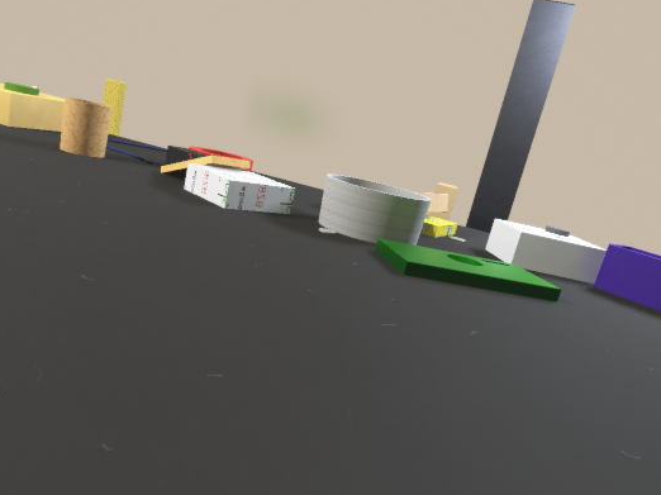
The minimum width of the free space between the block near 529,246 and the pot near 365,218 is 116 mm.
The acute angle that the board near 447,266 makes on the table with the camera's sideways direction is 13°.
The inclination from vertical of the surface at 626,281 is 0°.
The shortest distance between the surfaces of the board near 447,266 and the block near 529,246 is 68 mm.
